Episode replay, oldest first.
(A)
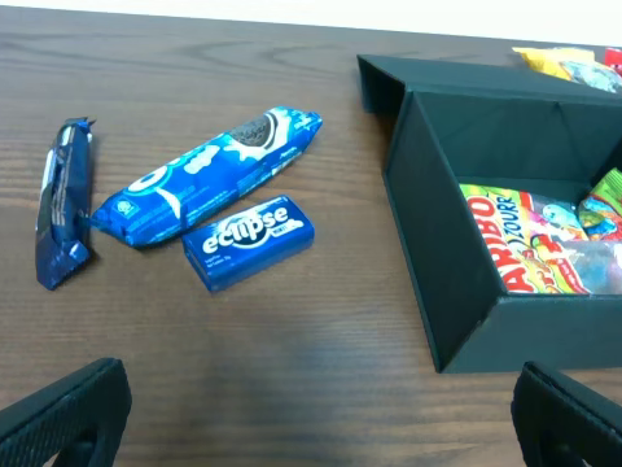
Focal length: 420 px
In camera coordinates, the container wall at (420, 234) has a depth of 10.9 in.
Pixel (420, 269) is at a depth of 10.8 in.
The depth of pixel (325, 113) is 16.4 in.
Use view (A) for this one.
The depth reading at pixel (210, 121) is 15.2 in.
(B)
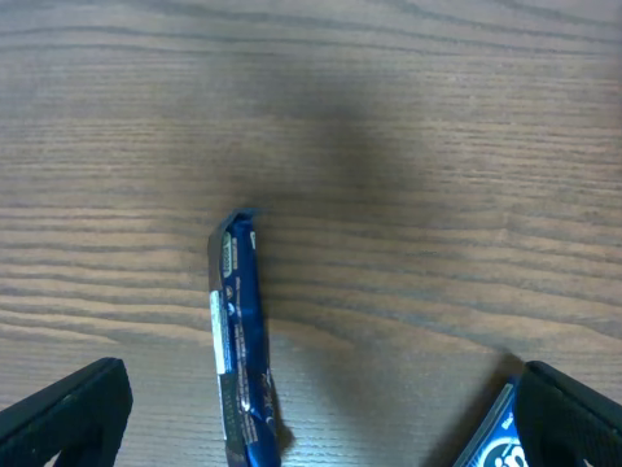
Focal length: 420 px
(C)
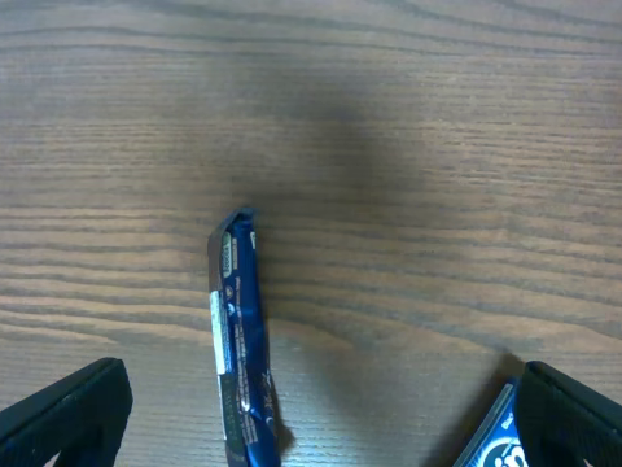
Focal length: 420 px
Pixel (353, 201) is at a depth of 10.1 in.
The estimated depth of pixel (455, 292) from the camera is 9.4 in.
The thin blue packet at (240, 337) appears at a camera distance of 8.3 in.
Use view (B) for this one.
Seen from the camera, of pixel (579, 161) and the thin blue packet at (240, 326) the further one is pixel (579, 161).
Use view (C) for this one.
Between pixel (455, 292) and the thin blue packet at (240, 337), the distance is 4.8 in.
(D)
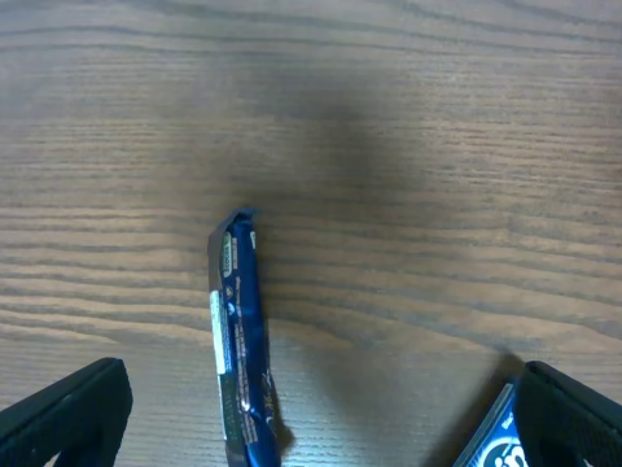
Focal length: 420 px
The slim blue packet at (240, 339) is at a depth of 8.3 in.
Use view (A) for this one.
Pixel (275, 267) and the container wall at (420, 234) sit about 3.9 in from each other.
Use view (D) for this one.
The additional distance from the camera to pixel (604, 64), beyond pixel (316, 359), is 1.6 in.
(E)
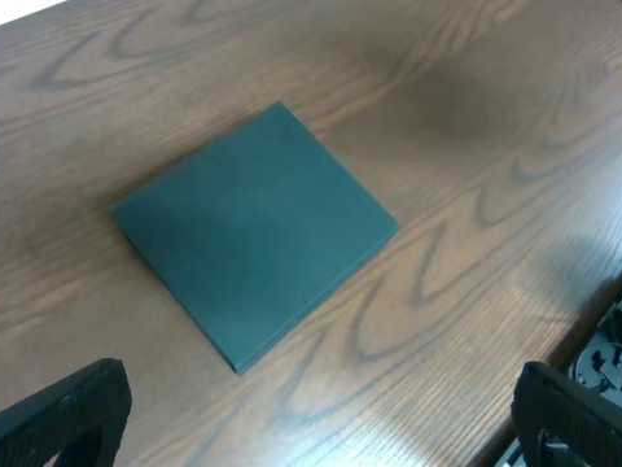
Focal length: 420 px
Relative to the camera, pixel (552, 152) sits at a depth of 23.3 in.
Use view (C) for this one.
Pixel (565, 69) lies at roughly 10.8 in from the camera.
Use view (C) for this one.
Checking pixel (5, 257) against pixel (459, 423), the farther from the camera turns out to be pixel (5, 257).
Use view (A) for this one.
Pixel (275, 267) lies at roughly 11.0 in from the camera.
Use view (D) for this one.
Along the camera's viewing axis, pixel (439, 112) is 10.6 in out.
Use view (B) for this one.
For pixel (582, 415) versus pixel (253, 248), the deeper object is pixel (253, 248).
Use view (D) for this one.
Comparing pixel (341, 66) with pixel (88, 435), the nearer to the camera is pixel (88, 435).
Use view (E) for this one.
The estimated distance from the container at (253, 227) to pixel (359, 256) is 4.0 in.
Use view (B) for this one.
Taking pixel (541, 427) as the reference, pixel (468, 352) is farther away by 5.9 in.
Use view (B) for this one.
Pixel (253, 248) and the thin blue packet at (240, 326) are 1.7 in apart.
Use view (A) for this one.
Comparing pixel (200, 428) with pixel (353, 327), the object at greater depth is pixel (353, 327).
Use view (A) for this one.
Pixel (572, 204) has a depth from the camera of 13.6 in.
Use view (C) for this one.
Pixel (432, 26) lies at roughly 11.3 in from the camera.
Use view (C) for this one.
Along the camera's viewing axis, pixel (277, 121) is 10.8 in out.
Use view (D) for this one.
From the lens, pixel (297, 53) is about 11.3 in away.
